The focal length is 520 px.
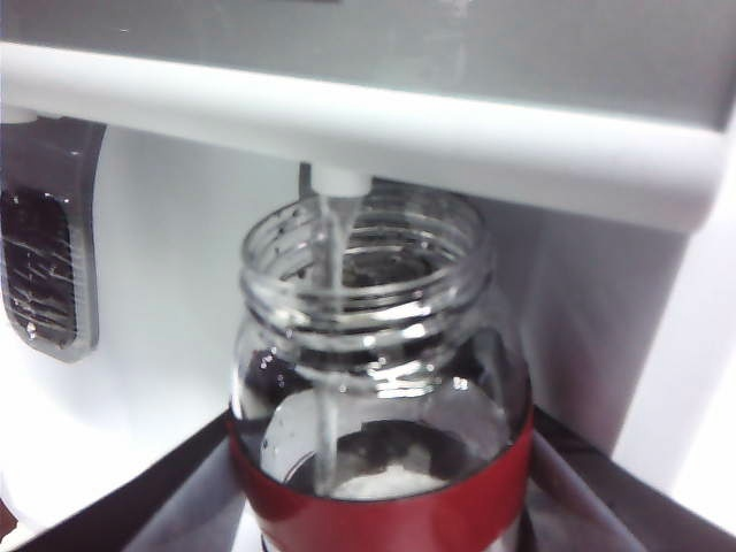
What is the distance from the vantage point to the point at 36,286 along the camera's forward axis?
0.195 meters

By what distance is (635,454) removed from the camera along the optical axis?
96mm

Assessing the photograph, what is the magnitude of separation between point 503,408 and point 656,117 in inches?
1.88

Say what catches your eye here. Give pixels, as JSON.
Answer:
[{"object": "white spout", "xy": [334, 182]}]

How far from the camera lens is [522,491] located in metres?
0.091

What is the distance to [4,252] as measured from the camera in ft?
0.636

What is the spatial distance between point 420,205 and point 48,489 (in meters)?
0.250

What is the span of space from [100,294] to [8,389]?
72 mm

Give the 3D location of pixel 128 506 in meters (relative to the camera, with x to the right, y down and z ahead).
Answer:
(-0.035, 0.033, 0.075)

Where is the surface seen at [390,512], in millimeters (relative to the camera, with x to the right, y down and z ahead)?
(2, 35, 78)

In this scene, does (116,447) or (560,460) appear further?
(116,447)

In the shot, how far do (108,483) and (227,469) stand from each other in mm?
207

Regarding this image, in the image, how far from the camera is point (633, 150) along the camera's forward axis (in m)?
0.065

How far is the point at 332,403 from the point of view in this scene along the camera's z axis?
0.080m

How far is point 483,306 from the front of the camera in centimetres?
8.6

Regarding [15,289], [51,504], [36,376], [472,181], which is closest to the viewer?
[472,181]

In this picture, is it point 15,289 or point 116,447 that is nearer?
point 15,289

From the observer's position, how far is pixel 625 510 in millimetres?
67
